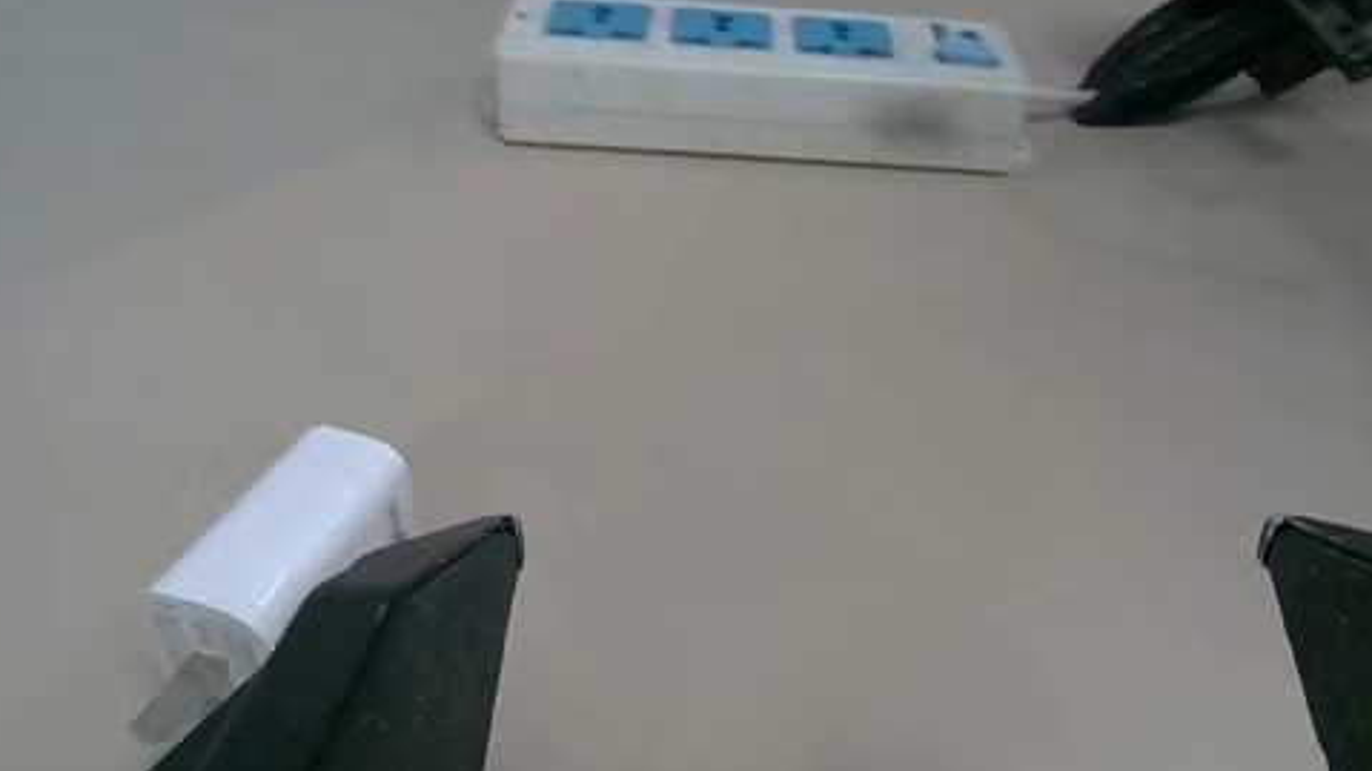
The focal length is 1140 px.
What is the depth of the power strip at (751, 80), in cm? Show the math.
Actual size ≈ 17.0 cm
Edges: (498, 64), (1027, 98)
Size in the image = sqrt((1027 - 498)^2 + (98 - 64)^2) = 530 px
Distance from the camera = focal length * actual size / size in the image = 1140 * 17.0 / 530 = 36.6 cm
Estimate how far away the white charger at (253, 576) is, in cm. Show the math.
Actual size ≈ 5.4 cm
Edges: (158, 661), (396, 450)
Size in the image = sqrt((396 - 158)^2 + (661 - 450)^2) = 318 px
Distance from the camera = focal length * actual size / size in the image = 1140 * 5.4 / 318 = 19.4 cm
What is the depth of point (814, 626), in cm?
22.9
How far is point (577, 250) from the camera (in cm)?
32.1
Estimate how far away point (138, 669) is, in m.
0.206
